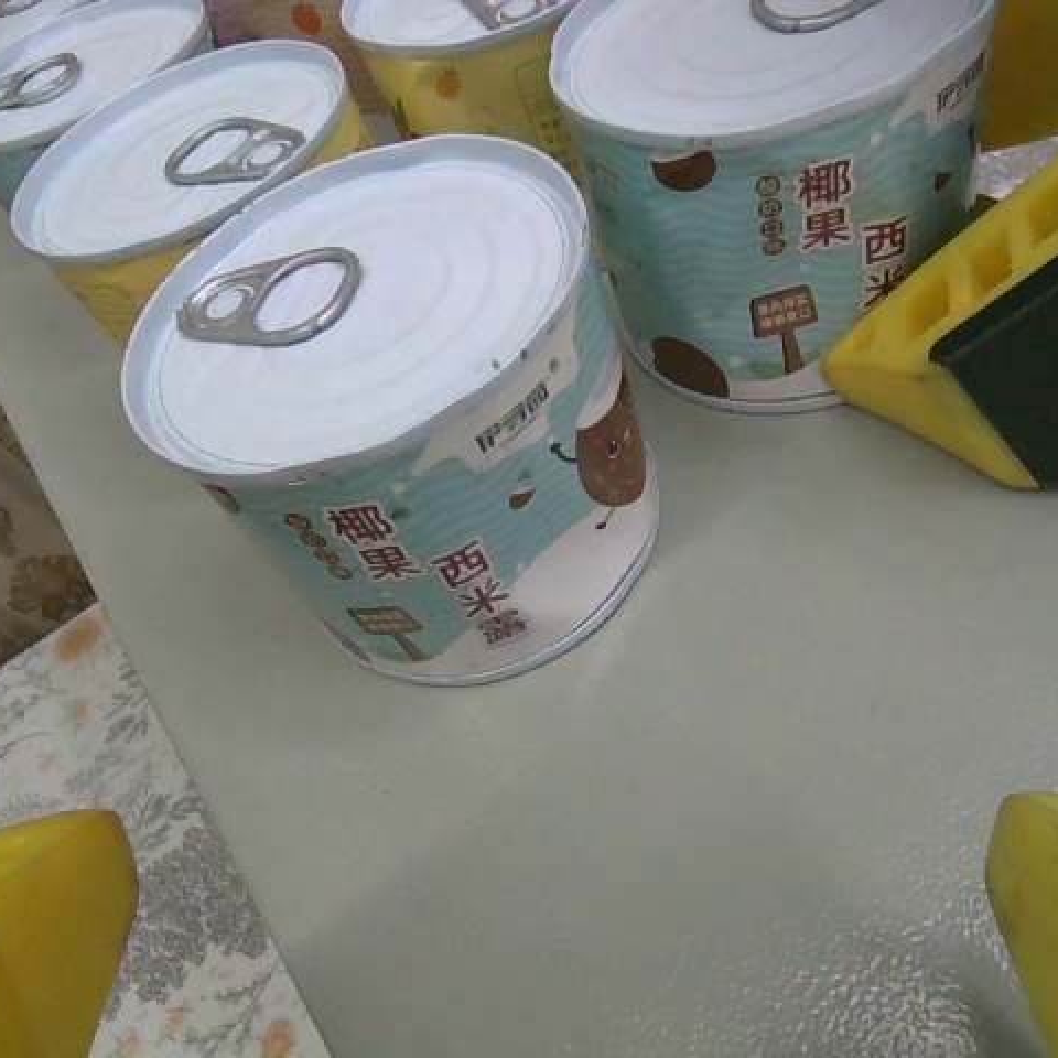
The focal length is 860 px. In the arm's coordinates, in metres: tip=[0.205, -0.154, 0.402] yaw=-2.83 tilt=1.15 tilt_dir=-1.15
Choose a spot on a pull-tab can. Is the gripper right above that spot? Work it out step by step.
Pull-tab can: pixel (455, 65)
Spot straight below the gripper: (624, 934)
Gap right in the image ~ -0.014 m
Gap up in the image ~ 0.150 m
Image right, in the arm's axes = (cos(yaw), sin(yaw)) = (cos(-2.83), sin(-2.83)) = (-0.952, -0.307)
Image up, in the arm's axes = (-sin(yaw), cos(yaw)) = (0.307, -0.952)
Move = gap right * image right + gap up * image up = -0.014 * (-0.952, -0.307) + 0.150 * (0.307, -0.952) = (0.059, -0.139) m
Target = tip + move = (0.205, -0.154) + (0.059, -0.139) = (0.264, -0.293) m
Distance to move = sqrt(0.059**2 + (-0.139)**2) = 0.151 m
Lined up (within 0.02 m)? 0.151 >= 0.02, so no
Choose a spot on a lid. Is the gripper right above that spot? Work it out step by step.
Lid: pixel (415, 263)
Spot straight below the gripper: (624, 934)
Gap right in the image ~ -0.016 m
Gap up in the image ~ 0.082 m
Image right, in the arm's axes = (cos(yaw), sin(yaw)) = (cos(-2.83), sin(-2.83)) = (-0.952, -0.307)
Image up, in the arm's axes = (-sin(yaw), cos(yaw)) = (0.307, -0.952)
Move = gap right * image right + gap up * image up = -0.016 * (-0.952, -0.307) + 0.082 * (0.307, -0.952) = (0.040, -0.073) m
Target = tip + move = (0.205, -0.154) + (0.040, -0.073) = (0.245, -0.227) m
Distance to move = sqrt(0.040**2 + (-0.073)**2) = 0.083 m
Lined up (within 0.02 m)? 0.083 >= 0.02, so no
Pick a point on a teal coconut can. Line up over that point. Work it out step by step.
Teal coconut can: pixel (382, 369)
Spot straight below the gripper: (624, 934)
Gap right in the image ~ -0.019 m
Gap up in the image ~ 0.059 m
Image right, in the arm's axes = (cos(yaw), sin(yaw)) = (cos(-2.83), sin(-2.83)) = (-0.952, -0.307)
Image up, in the arm's axes = (-sin(yaw), cos(yaw)) = (0.307, -0.952)
Move = gap right * image right + gap up * image up = -0.019 * (-0.952, -0.307) + 0.059 * (0.307, -0.952) = (0.036, -0.050) m
Target = tip + move = (0.205, -0.154) + (0.036, -0.050) = (0.241, -0.204) m
Distance to move = sqrt(0.036**2 + (-0.050)**2) = 0.062 m
Already lined up (within 0.02 m)? 0.062 >= 0.02, so no
